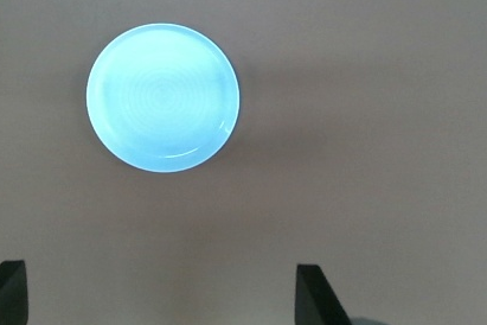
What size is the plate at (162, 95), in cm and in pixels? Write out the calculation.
Real span ≈ 18.7 cm
Edges: (87, 97), (238, 97)
Span in the image = 238 - 87 = 151 px
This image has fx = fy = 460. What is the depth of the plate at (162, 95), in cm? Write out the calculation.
Depth = focal length × real span / span in the image = 460 × 18.7 / 151 = 57.0 cm
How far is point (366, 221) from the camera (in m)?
0.61
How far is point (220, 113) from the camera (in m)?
0.57
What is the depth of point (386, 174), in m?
0.59
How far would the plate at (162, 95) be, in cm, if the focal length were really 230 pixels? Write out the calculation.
Depth = focal length × real span / span in the image = 230 × 18.7 / 151 = 28.5 cm
